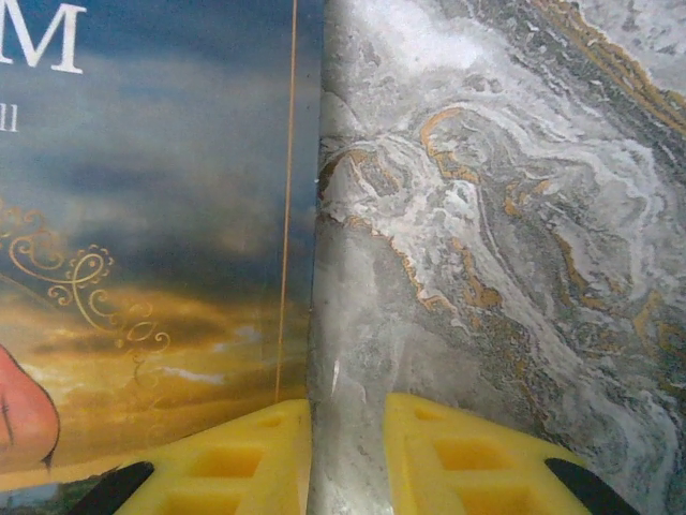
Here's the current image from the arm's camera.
I'm wondering how far the cover near 149,236 is from the surface at 479,381. In centimeters, please. No need to be exact.
Answer:
8 cm.
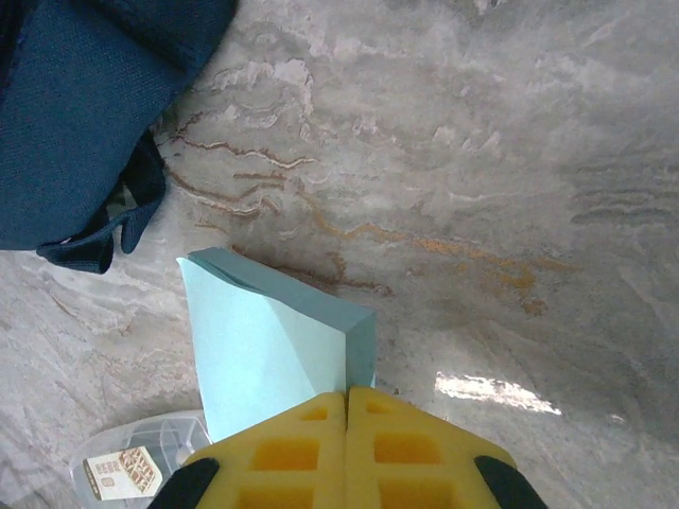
I'm wondering how far the marbled worktop near 477,159 is from the surface at 73,461. In centimeters, please. No need to be exact.
Answer:
26 cm.
